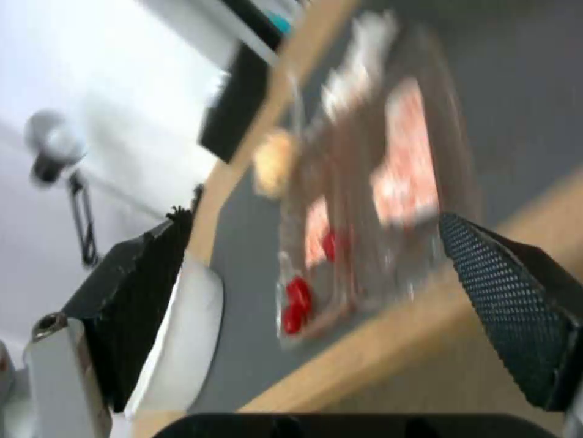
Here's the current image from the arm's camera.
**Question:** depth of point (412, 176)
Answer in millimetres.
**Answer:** 259 mm.

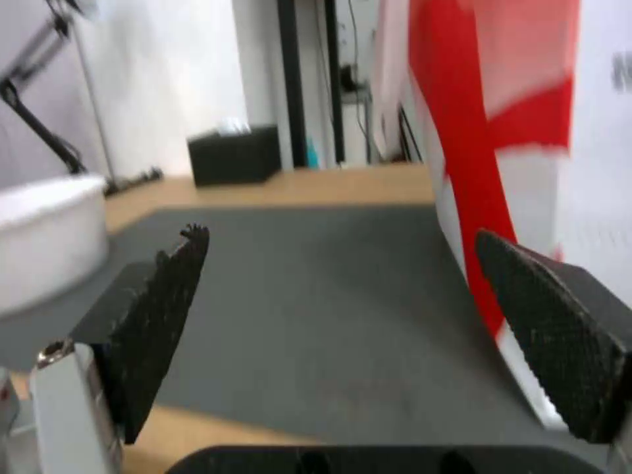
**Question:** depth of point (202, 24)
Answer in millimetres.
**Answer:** 856 mm.

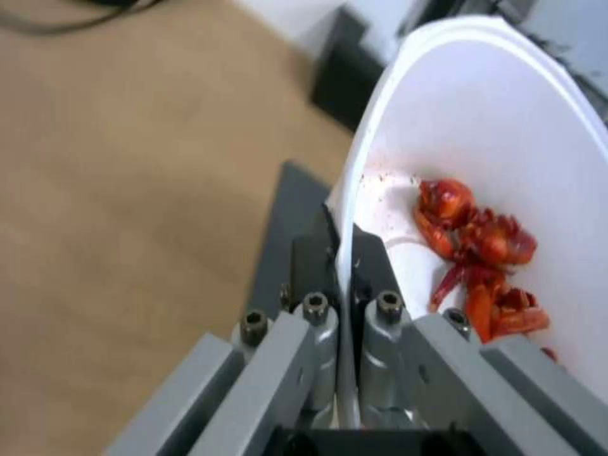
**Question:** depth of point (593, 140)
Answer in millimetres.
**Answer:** 197 mm.

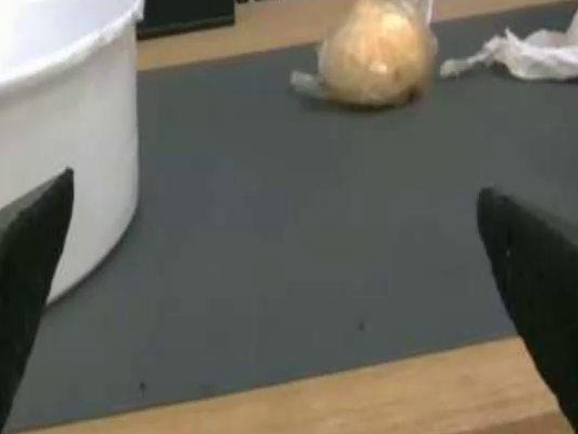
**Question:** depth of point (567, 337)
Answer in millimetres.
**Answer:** 100 mm.

